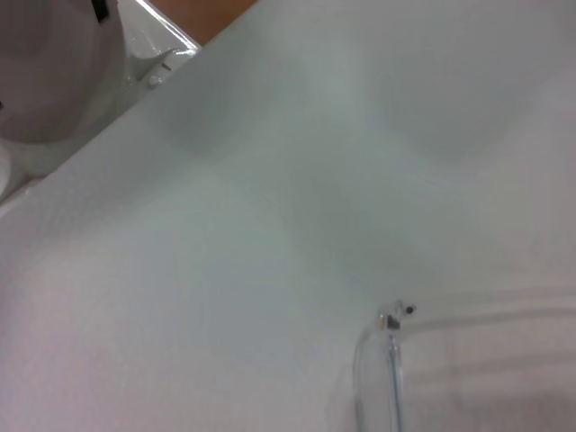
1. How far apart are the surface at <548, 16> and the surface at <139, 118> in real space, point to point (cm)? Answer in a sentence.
The surface at <139, 118> lies at a distance from the surface at <548, 16> of about 20.2 cm.
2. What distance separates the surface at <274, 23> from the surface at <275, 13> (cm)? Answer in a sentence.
The direct distance between the surface at <274, 23> and the surface at <275, 13> works out to 0.5 cm.
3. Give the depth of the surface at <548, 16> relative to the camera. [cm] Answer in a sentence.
The surface at <548, 16> has a depth from the camera of 26.8 cm.
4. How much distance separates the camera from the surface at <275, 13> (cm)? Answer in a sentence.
The distance from the camera to the surface at <275, 13> is 26.3 cm.
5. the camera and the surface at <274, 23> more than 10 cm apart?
Yep.
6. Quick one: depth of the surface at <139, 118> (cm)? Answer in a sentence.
The z-distance from the camera to the surface at <139, 118> is 25.4 cm.
